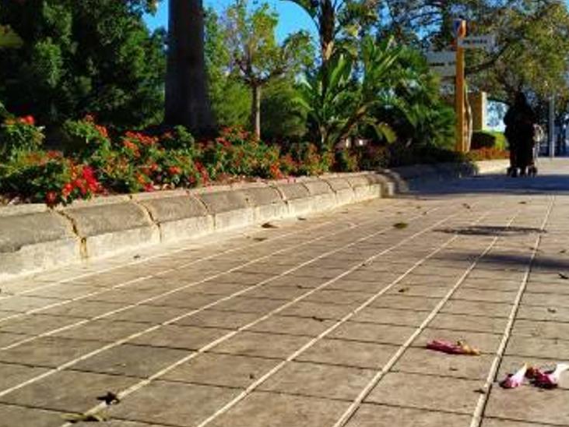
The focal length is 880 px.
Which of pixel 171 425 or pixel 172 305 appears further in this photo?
pixel 172 305

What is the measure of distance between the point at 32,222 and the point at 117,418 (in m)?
3.37

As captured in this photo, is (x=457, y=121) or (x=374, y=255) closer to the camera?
(x=374, y=255)

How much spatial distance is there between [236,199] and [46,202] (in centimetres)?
296

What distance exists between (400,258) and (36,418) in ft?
14.2

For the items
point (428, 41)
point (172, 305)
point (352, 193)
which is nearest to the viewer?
point (172, 305)

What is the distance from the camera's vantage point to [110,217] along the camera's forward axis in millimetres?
7225

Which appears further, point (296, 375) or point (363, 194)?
point (363, 194)

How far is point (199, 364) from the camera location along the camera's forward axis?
156 inches

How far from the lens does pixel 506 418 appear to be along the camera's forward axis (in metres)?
3.23

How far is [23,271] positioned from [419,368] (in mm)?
3286

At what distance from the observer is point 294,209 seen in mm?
10700

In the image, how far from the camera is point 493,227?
9.37 meters

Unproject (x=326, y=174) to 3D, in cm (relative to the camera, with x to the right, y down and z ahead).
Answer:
(61, -56, 1278)

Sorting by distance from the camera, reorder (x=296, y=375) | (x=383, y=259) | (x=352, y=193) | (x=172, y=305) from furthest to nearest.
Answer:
(x=352, y=193) → (x=383, y=259) → (x=172, y=305) → (x=296, y=375)

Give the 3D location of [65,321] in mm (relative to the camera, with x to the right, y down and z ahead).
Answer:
(-1182, 583, 4834)

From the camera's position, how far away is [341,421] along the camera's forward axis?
3.23 metres

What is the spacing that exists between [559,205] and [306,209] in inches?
152

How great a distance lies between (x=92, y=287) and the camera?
19.0ft

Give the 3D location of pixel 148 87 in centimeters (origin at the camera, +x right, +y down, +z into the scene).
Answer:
(-562, -520, 3678)

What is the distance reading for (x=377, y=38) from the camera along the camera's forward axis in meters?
28.1

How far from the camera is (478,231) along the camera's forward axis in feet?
29.8

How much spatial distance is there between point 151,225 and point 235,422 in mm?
4596
